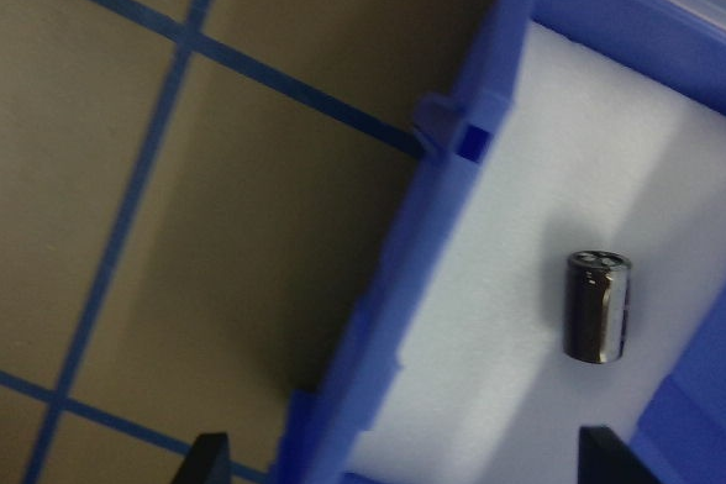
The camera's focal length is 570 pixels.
Compared with the jaws, the capacitor is off to the right.
Moving straight along its axis, the tool tip reaches the level of the capacitor after 0.15 meters.
Judging by the wrist camera, the tool tip reaches alignment with the capacitor by moving up.
